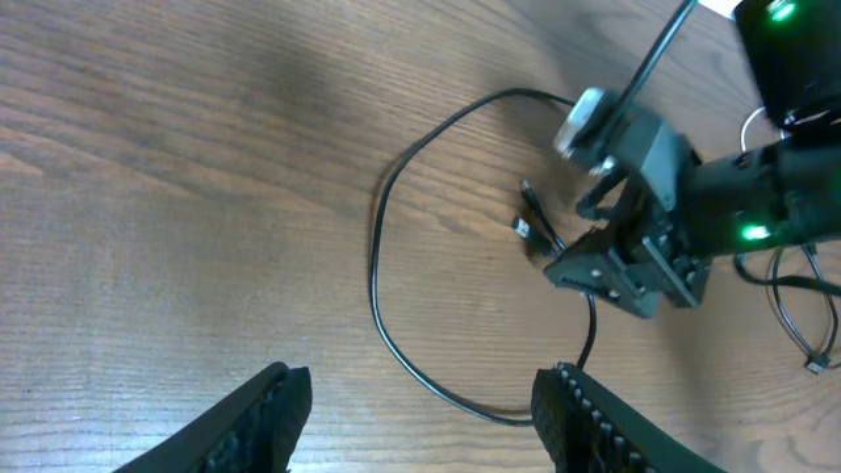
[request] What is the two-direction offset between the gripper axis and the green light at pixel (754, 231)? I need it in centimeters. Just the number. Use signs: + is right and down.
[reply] (17.5, 2.3)
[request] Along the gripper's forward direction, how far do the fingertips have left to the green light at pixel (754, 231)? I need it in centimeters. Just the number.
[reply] 13.1
